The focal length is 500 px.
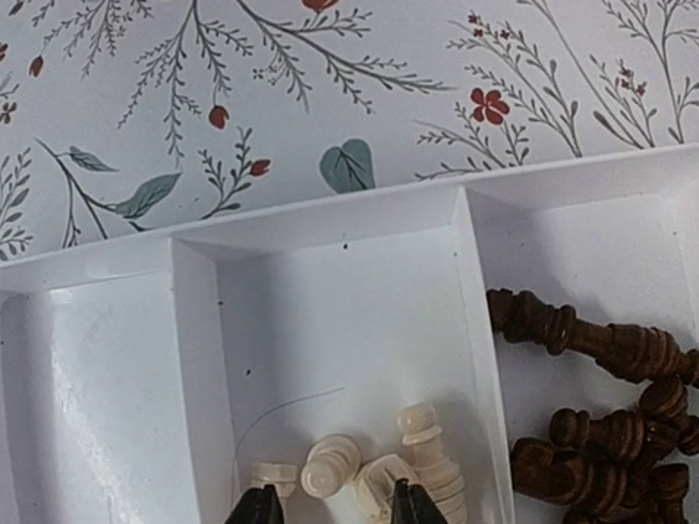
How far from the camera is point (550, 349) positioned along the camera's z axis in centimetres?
13.5

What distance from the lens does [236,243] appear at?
0.146m

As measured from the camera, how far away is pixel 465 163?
16.1cm

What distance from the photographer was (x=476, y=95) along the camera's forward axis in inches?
6.49

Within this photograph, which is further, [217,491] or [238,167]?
[238,167]

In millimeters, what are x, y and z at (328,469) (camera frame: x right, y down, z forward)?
(-6, 60, 136)

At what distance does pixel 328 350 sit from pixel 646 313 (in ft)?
0.343

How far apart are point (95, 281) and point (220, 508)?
93mm

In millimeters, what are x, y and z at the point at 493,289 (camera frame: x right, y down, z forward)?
(42, 8, 141)

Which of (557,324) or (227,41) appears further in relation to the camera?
(227,41)

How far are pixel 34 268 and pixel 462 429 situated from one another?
14.6 centimetres

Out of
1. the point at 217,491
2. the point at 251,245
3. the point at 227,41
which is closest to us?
the point at 217,491

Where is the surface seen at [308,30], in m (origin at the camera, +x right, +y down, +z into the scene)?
(-0.015, -0.089, 0.178)

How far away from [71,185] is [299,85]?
0.100m

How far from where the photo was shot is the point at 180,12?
7.40 inches

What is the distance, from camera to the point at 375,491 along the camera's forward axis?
0.134 meters

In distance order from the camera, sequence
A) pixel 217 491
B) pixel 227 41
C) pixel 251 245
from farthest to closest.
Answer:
pixel 227 41, pixel 251 245, pixel 217 491

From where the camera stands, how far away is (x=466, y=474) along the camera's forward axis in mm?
141

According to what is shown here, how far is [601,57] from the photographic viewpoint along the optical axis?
0.533 feet

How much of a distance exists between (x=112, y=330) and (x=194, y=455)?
66mm

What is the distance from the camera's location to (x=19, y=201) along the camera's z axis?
18.0 cm

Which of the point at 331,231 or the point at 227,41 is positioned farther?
the point at 227,41
